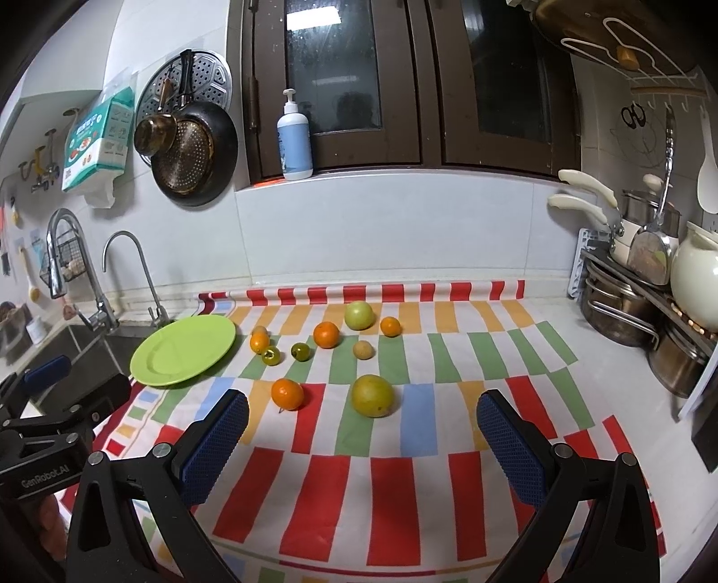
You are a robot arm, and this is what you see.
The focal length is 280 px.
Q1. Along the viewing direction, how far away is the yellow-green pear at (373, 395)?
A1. 11.2 in

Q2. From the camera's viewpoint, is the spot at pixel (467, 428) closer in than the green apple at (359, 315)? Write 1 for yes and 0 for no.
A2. 1

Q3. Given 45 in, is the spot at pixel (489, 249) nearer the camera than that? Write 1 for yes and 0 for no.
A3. 1

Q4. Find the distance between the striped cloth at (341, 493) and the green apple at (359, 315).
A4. 11.2 in

